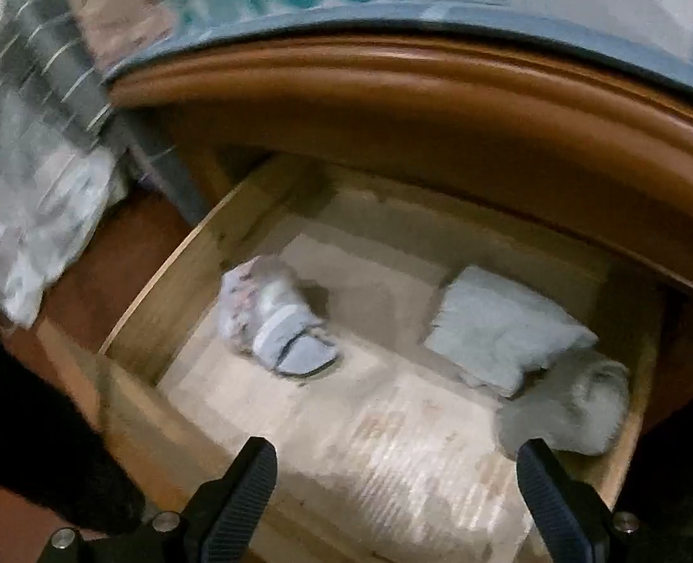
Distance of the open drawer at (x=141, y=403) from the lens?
0.234 m
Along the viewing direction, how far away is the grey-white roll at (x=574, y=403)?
0.162 m
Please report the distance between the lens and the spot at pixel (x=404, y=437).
0.248 m
